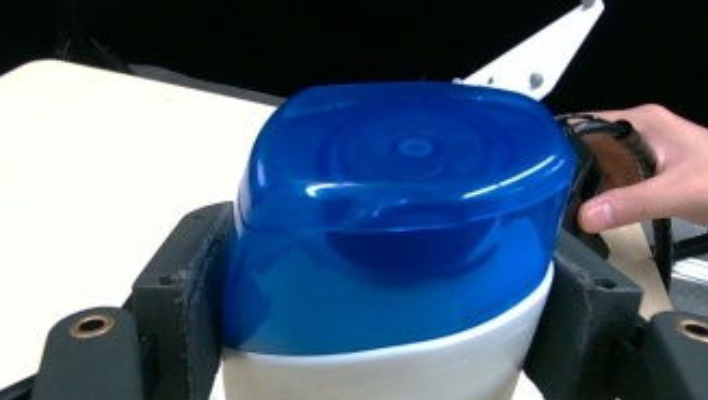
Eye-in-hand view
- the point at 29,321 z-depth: 24.5 centimetres
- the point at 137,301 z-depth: 6.8 centimetres
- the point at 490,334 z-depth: 7.3 centimetres
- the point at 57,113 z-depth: 40.0 centimetres
